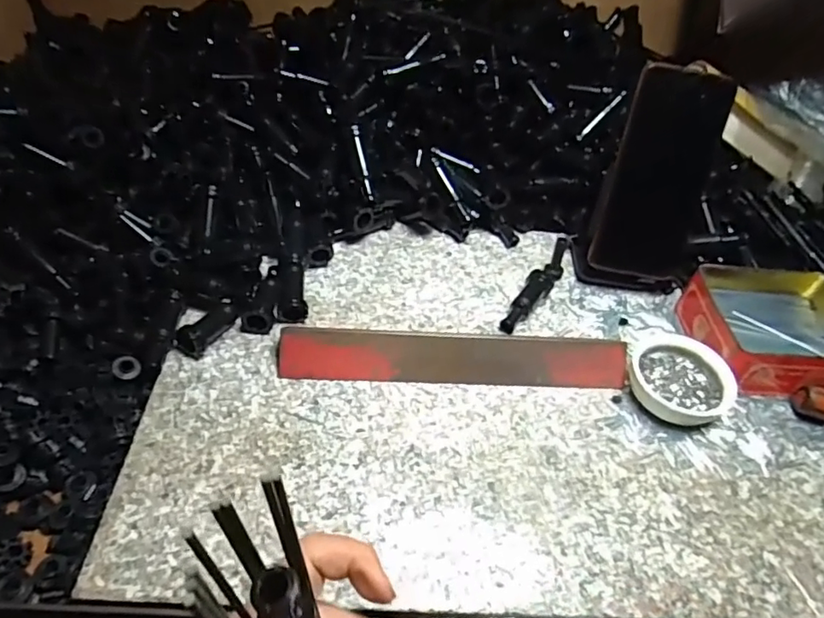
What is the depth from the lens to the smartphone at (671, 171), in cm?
46.7
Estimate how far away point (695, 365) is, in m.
0.404
